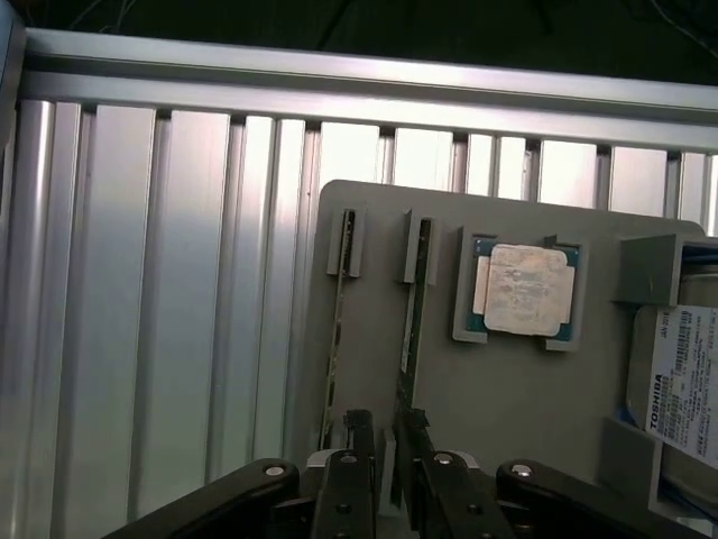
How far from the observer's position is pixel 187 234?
0.233 m

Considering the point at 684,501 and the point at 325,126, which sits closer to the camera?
the point at 684,501

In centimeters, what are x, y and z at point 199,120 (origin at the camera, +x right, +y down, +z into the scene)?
(-8.5, -8.2, 23.4)

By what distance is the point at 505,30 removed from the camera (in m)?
1.082

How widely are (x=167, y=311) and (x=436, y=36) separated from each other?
1080 millimetres

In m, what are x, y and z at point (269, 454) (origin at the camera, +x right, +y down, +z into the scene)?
(-0.047, 0.095, 0.233)

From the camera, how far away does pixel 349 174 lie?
9.27 inches

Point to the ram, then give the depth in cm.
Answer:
(410, 308), 21.9 cm

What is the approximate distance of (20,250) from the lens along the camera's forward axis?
23.1 centimetres

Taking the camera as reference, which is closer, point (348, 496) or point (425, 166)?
point (348, 496)

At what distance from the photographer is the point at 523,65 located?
1080mm

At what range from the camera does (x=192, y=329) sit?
9.15 inches

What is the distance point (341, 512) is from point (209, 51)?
23.6 centimetres

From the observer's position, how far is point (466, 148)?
9.47 inches

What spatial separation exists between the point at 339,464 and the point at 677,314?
17.5cm

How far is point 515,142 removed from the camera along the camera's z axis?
0.785ft

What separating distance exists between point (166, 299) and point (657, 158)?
27.7 centimetres

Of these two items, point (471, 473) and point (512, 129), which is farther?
point (512, 129)
